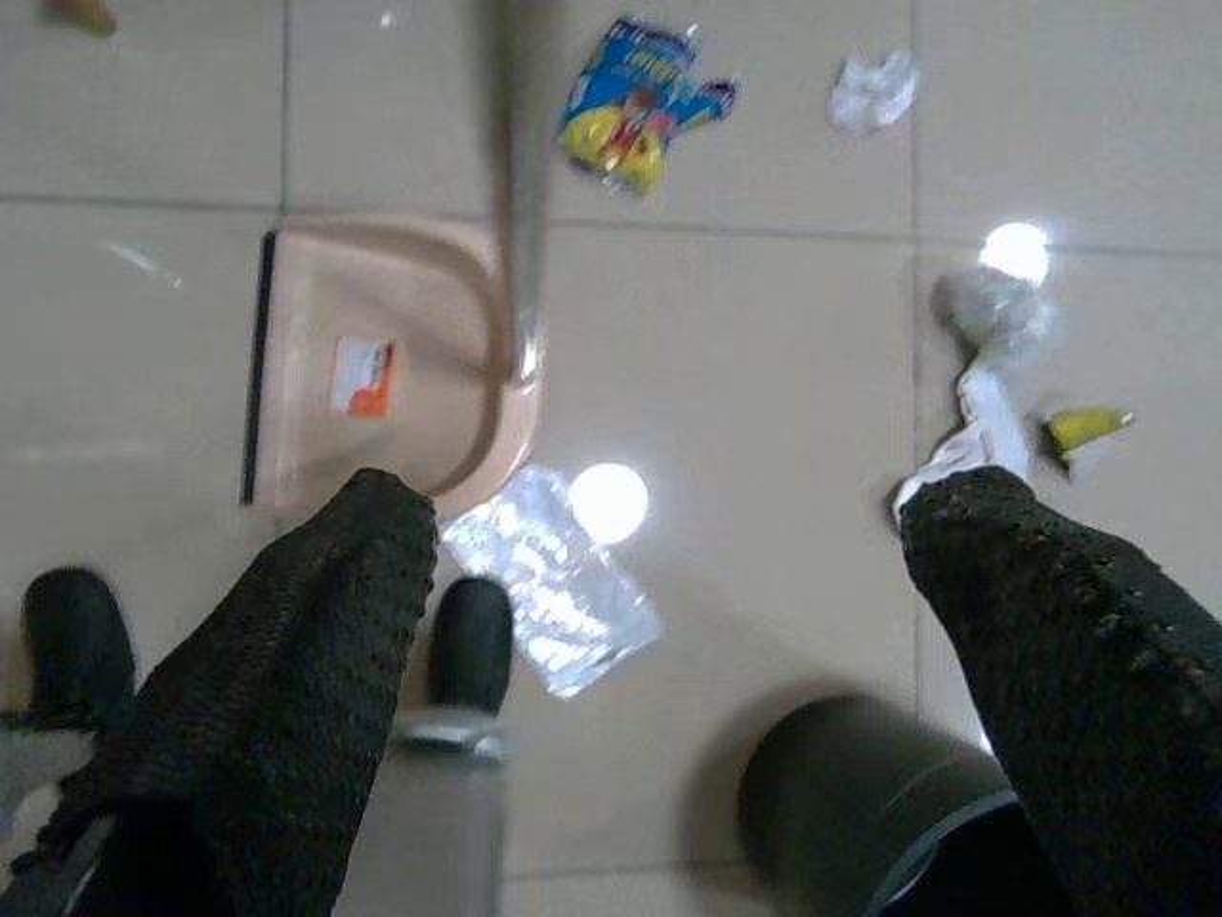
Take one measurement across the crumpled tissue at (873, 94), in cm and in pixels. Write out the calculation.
Real size ≈ 6.0 cm
Edge pixels: (868, 61), (879, 129)
Apparent size = √((879 − 868)² + (129 − 61)²) = 69 px
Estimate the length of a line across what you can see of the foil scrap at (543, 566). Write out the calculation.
Real size ≈ 17.7 cm
Edge pixels: (495, 499), (614, 665)
Apparent size = √((614 − 495)² + (665 − 499)²) = 204 px
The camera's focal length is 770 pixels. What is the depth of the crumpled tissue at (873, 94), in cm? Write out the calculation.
Distance from the camera = focal length × real size / apparent size = 770 × 6.0 / 69 = 67.0 cm
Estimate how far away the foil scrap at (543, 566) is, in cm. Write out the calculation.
Distance from the camera = focal length × real size / apparent size = 770 × 17.7 / 204 = 66.8 cm
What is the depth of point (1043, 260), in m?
0.708
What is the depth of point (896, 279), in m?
0.689
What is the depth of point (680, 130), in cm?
65.0
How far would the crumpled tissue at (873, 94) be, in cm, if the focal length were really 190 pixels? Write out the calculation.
Distance from the camera = focal length × real size / apparent size = 190 × 6.0 / 69 = 16.5 cm
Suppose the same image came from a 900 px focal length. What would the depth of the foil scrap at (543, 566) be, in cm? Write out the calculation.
Distance from the camera = focal length × real size / apparent size = 900 × 17.7 / 204 = 78.1 cm
